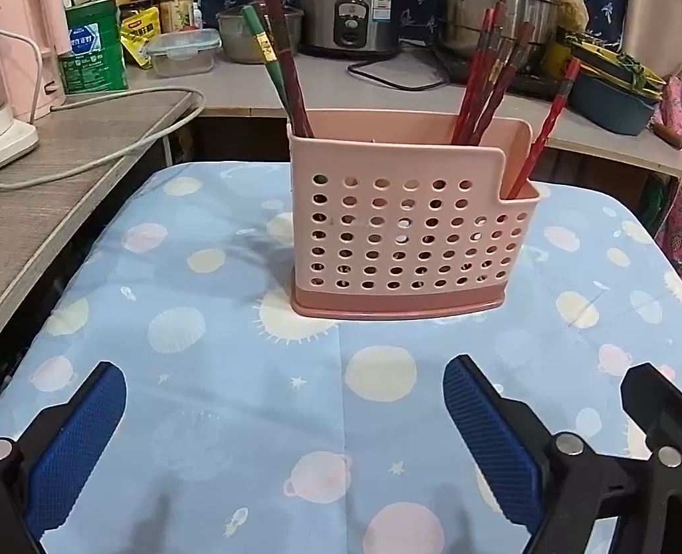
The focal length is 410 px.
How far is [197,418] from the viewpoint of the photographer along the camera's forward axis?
0.804ft

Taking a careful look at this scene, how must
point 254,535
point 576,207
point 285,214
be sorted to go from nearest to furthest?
point 254,535 → point 285,214 → point 576,207

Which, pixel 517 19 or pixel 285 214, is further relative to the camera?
pixel 517 19

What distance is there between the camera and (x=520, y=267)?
0.378m

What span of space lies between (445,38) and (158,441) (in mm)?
885

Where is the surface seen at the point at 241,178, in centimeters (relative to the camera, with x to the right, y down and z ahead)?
(-11.8, -11.8, 47.0)

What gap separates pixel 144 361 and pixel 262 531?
0.495 feet

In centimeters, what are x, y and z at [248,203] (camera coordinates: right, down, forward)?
(-9.9, -8.0, 42.9)

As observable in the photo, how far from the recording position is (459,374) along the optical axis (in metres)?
0.111

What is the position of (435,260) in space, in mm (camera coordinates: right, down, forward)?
(69, -11, 291)

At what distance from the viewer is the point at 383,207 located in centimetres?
25.8

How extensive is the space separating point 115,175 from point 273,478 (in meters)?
0.327

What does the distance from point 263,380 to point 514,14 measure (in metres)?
0.769

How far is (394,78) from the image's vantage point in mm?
716

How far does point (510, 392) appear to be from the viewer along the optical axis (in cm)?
27.6

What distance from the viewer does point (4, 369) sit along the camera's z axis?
0.250m

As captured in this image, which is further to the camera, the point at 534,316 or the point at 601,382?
the point at 534,316

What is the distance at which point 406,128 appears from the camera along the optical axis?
0.937 ft

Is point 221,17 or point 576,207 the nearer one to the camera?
point 576,207

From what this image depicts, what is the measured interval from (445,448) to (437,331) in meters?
0.099

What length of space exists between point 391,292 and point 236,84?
1.735 feet

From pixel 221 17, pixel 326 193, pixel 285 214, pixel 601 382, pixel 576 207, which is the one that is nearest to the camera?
pixel 326 193

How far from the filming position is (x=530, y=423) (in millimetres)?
84
